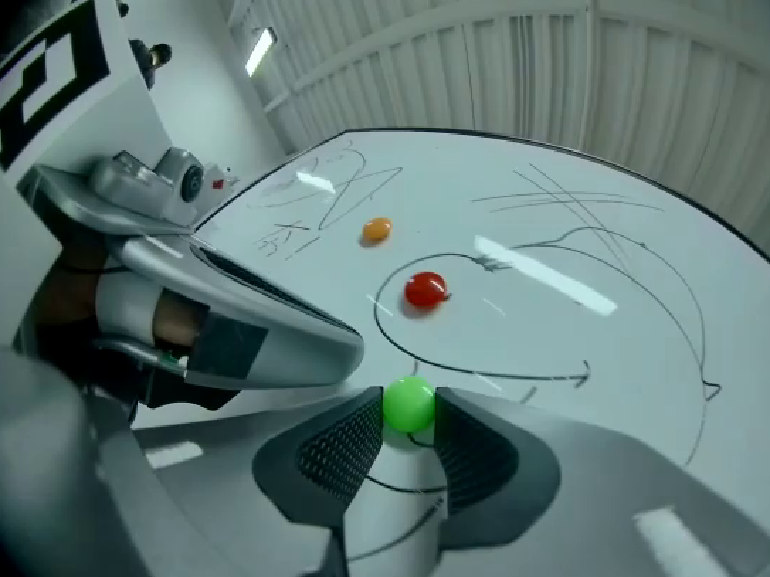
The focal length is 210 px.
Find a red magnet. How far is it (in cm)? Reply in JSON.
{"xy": [424, 292], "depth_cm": 13.9}
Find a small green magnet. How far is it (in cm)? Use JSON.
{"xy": [409, 400], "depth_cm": 10.2}
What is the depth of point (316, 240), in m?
0.216
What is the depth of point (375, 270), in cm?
17.3
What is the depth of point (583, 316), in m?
0.118
